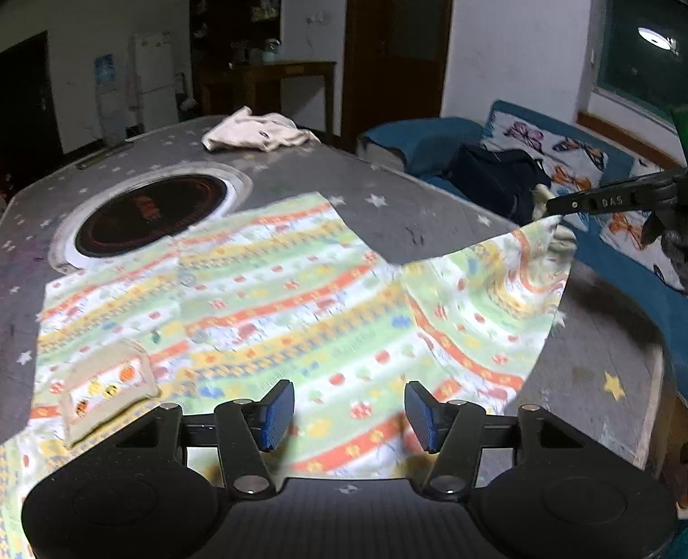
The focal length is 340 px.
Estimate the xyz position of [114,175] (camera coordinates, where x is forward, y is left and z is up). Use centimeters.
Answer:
(53.6, 45.7, 21.8)

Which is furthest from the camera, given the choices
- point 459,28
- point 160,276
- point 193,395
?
point 459,28

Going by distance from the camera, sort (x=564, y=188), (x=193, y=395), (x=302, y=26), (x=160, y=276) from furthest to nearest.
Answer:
(x=302, y=26) → (x=564, y=188) → (x=160, y=276) → (x=193, y=395)

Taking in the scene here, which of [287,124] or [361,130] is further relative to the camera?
[361,130]

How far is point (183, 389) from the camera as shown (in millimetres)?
183

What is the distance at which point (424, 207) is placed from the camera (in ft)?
1.332

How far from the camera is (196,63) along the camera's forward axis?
3481 millimetres

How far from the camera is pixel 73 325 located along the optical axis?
223mm

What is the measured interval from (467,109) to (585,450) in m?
1.982

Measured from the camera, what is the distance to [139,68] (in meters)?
2.885

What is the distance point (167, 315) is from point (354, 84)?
7.960 ft

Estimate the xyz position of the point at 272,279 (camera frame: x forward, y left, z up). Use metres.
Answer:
(0.278, 0.060, 0.001)

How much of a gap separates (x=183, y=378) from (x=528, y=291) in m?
0.287

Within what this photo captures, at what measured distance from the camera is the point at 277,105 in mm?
2836

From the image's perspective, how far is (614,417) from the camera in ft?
0.575

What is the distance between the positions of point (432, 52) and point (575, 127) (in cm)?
107.9

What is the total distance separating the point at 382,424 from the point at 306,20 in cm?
295.2

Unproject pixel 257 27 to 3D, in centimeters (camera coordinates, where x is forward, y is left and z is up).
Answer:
(259.9, 86.7, 255.1)

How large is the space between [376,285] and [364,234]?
0.096 m

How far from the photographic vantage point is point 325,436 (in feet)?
0.544

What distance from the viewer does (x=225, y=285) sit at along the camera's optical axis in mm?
268

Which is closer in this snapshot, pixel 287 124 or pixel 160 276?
pixel 160 276

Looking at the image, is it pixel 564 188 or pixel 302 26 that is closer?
pixel 564 188
